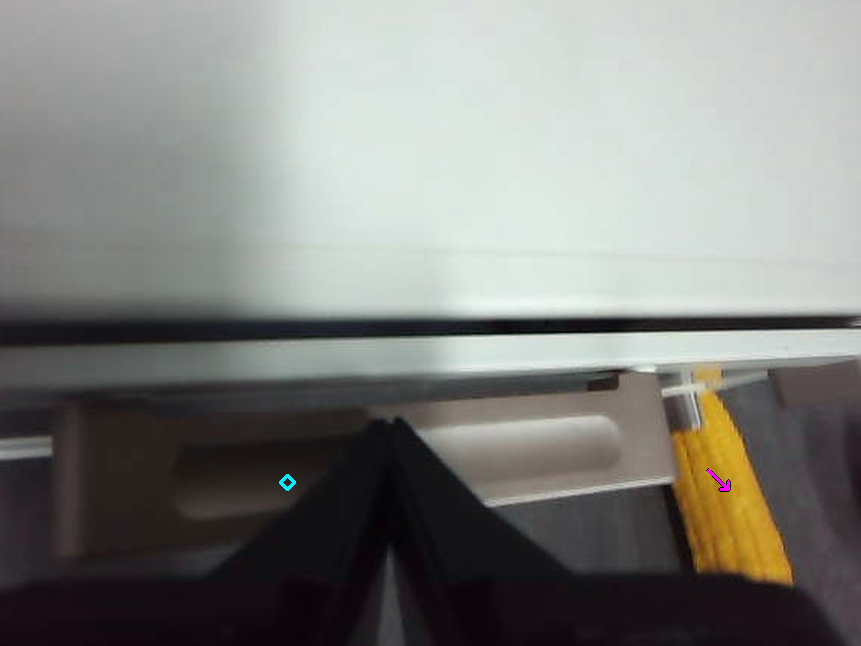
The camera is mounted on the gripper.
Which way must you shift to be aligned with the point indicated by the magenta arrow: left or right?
Right
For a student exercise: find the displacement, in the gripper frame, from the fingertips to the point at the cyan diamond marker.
Left: 0.020 metres, down: 0.009 metres and forward: 0.009 metres
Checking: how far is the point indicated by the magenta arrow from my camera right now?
~0.369 metres
